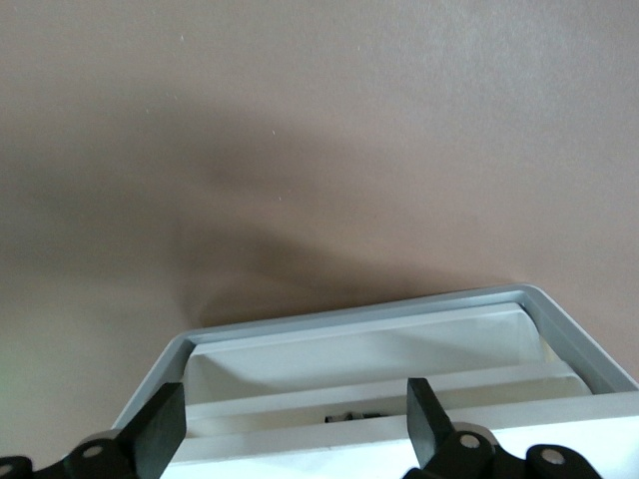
My fingers vs the drawer seen at (399, 344): how far apart, left to right? Tell me briefly.
Roughly 2.6 inches right for the drawer seen at (399, 344).
How far is it, along the gripper's heading, from the fingertips to the drawer seen at (399, 344)? Tell me briefly.
About 4.6 inches.
